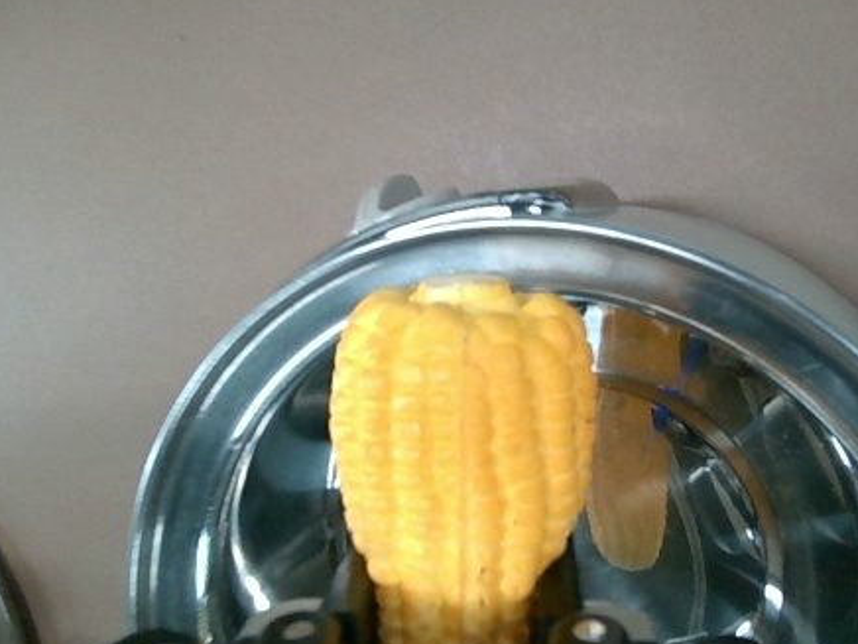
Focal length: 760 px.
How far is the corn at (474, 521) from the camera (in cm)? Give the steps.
Actual size ~ 4.0 cm
Edges: (349, 521), (575, 521)
Apparent size = 575 - 349 = 226 px
Distance from the camera = focal length * actual size / apparent size = 760 * 4.0 / 226 = 13.5 cm
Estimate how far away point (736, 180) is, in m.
0.286
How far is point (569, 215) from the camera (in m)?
0.167
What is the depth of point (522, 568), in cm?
13.3
